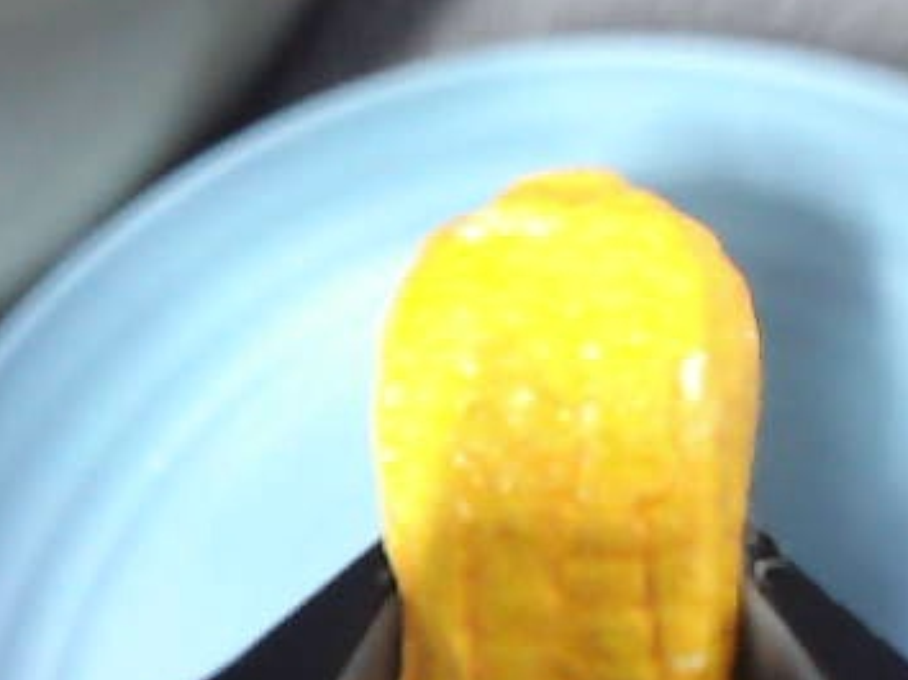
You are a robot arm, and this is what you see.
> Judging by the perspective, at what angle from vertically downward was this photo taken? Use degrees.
25 degrees
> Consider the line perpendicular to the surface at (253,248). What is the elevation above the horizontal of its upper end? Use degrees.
48 degrees
